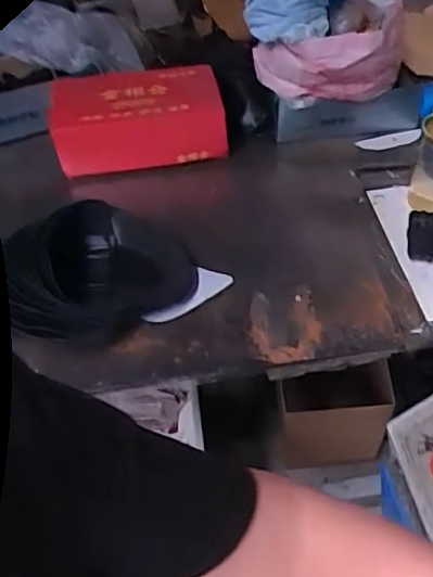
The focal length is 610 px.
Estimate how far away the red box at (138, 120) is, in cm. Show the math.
Endpoints: (49, 133), (225, 111)
True size ≈ 33.6 cm
Apparent size = √((225 − 49)² + (133 − 111)²) = 177 px
Depth = focal length × true size / apparent size = 610 × 33.6 / 177 = 115.8 cm
